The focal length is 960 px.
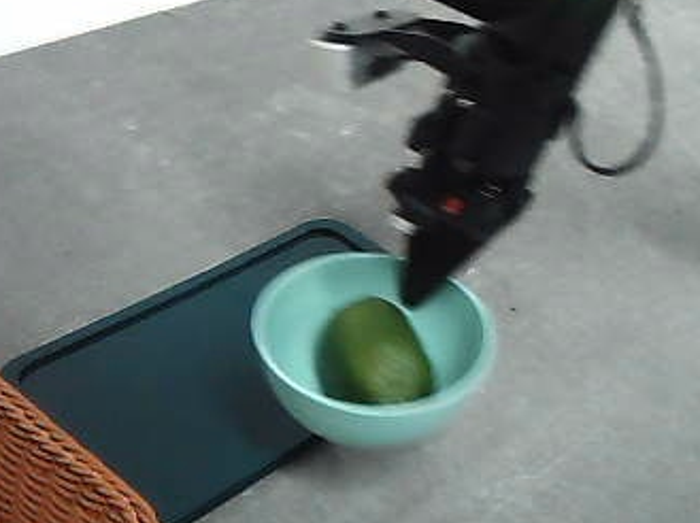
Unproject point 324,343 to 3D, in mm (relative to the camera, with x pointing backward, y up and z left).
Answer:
(-553, -47, 15)

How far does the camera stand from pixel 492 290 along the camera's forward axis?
2.236 feet

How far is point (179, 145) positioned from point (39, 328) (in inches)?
9.24

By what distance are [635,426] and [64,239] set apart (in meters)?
0.418

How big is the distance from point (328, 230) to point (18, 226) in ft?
0.727

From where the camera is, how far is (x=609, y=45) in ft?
3.303

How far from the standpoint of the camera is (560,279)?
2.275ft

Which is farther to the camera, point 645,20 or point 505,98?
point 645,20

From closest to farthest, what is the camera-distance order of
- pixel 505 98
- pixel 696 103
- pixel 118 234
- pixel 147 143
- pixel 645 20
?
1. pixel 505 98
2. pixel 118 234
3. pixel 147 143
4. pixel 696 103
5. pixel 645 20

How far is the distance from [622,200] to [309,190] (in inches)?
9.97

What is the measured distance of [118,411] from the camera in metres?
0.575

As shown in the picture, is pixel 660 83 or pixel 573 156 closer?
pixel 573 156

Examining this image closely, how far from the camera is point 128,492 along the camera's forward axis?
0.452m

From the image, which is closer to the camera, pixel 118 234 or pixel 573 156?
pixel 118 234

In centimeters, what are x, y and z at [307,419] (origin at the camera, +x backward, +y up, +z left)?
(-50.5, -8.3, 2.2)

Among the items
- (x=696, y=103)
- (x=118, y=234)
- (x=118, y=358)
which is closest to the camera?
(x=118, y=358)

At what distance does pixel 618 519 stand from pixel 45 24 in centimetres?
70.8

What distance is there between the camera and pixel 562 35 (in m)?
0.440

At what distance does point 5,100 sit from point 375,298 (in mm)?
452

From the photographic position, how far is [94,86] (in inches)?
35.02

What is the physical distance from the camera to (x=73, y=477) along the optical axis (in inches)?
18.33

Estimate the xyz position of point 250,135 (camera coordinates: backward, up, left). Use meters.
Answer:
(-0.837, 0.106, 0.083)

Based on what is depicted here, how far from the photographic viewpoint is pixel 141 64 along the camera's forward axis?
0.927m
